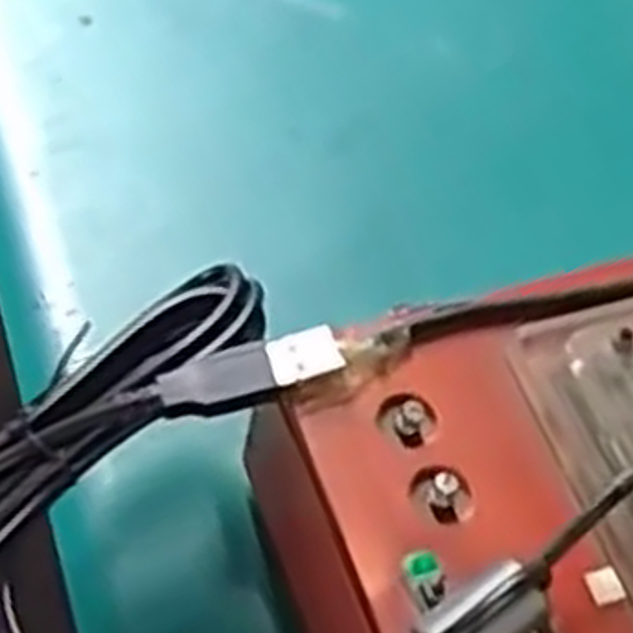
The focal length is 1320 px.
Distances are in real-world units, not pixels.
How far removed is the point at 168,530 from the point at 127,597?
24 mm

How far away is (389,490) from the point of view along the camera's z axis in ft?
1.125

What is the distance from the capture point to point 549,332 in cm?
36.5

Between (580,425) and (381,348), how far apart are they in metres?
0.056

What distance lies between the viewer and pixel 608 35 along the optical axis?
1.794ft

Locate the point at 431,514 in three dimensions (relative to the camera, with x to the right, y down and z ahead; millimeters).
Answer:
(29, 50, 342)

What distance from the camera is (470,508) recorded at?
34.3cm

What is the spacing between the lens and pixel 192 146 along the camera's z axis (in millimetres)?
503

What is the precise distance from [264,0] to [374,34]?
0.049 meters

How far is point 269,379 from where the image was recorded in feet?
1.144

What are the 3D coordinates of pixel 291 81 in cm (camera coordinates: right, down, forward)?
(-1.0, -9.4, 52.5)

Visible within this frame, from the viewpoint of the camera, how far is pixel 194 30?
21.05 inches

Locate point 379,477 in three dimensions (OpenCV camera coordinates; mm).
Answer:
(16, 41, 345)

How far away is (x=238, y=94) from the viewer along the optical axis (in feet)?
1.709

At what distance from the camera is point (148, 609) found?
1.327 ft

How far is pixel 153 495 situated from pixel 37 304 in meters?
0.082

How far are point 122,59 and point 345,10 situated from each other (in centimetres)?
9.8
